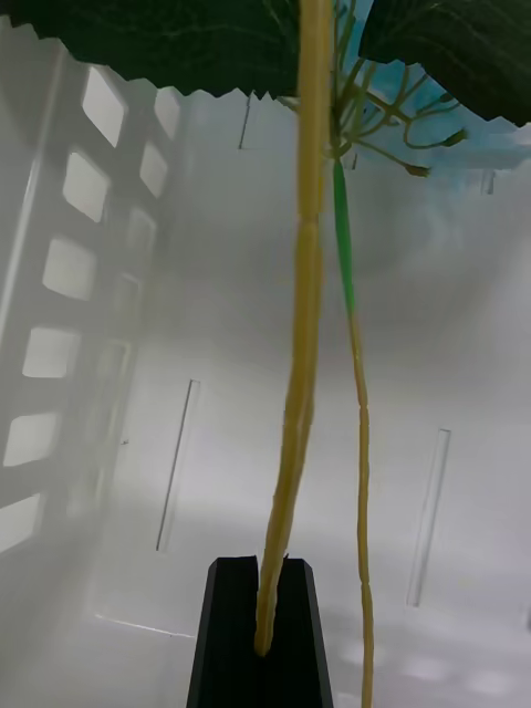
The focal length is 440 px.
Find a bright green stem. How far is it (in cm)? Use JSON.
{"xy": [340, 190], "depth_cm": 19.1}
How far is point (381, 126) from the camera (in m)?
0.192
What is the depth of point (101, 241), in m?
0.152
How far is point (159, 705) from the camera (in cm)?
14.6
